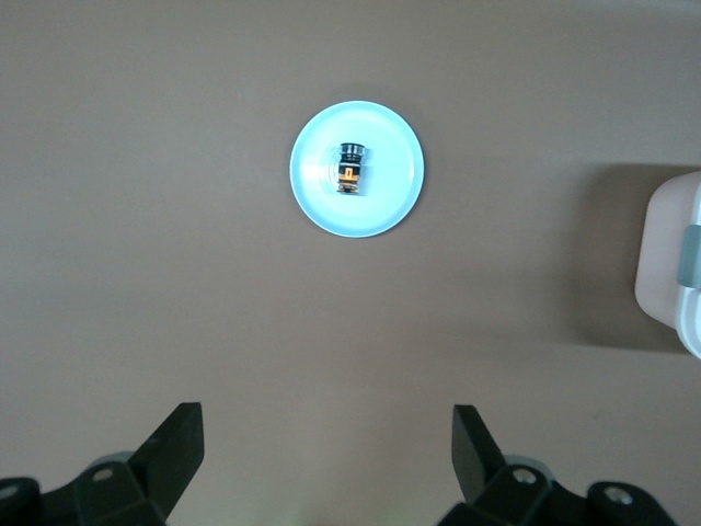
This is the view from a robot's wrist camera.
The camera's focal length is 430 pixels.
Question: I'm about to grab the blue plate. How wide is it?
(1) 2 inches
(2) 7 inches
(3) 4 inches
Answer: (2) 7 inches

